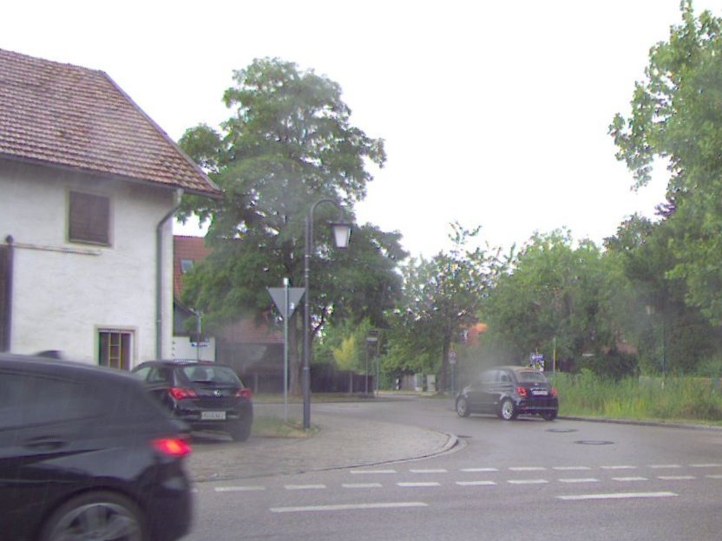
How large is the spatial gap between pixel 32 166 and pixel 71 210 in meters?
1.11

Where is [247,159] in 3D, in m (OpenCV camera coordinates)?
(-4.45, -4.24, 36.31)

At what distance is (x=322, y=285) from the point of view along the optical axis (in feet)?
123

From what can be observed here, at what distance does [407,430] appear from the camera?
15.9 metres

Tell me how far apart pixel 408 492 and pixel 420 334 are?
38.3 metres

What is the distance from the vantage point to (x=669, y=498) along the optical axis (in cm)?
828

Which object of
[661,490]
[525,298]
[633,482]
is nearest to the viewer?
[661,490]

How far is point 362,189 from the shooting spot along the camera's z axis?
42.3 meters

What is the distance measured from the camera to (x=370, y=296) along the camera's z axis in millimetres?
39084

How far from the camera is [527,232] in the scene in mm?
55219

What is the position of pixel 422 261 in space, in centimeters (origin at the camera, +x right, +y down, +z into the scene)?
(336, -46, 4566)

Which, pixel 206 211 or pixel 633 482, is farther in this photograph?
pixel 206 211

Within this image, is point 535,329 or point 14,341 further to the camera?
point 535,329

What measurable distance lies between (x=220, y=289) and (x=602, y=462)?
29.6m

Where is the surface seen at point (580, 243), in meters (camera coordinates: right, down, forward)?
(14.28, -1.76, 54.34)

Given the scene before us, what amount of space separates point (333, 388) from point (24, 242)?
91.5ft

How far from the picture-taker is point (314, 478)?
978 centimetres

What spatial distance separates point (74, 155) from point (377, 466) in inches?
430

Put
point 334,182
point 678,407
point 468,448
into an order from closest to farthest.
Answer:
point 468,448, point 678,407, point 334,182

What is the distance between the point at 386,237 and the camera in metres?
42.1

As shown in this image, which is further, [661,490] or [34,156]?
[34,156]

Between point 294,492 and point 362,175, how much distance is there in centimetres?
3496

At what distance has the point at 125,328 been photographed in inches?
780
